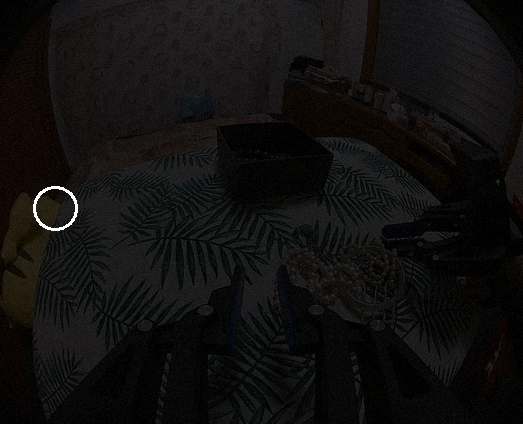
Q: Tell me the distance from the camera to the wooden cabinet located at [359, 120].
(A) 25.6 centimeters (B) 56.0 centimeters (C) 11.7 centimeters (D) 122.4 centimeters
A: (D)
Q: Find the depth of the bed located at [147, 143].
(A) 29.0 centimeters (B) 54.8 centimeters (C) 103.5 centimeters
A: (C)
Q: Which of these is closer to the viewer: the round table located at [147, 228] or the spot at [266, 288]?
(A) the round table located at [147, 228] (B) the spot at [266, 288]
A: (B)
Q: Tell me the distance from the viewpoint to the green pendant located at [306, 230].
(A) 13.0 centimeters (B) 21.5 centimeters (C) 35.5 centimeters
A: (B)
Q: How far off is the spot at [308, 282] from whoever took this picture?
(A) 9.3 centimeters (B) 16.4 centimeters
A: (B)
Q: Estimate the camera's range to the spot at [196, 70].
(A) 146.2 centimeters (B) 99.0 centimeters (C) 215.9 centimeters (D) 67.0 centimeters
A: (A)
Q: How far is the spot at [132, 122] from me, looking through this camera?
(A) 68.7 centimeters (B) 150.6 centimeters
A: (B)
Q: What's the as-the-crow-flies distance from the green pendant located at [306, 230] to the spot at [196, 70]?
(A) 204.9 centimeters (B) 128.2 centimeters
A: (A)
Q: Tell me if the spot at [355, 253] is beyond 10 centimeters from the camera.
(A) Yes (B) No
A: (A)
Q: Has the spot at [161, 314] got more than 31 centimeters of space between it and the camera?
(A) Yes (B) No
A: (B)
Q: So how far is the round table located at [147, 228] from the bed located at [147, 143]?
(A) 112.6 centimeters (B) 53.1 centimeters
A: (A)
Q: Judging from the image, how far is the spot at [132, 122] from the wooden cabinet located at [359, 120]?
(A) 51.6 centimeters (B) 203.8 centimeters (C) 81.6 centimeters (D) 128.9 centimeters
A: (B)
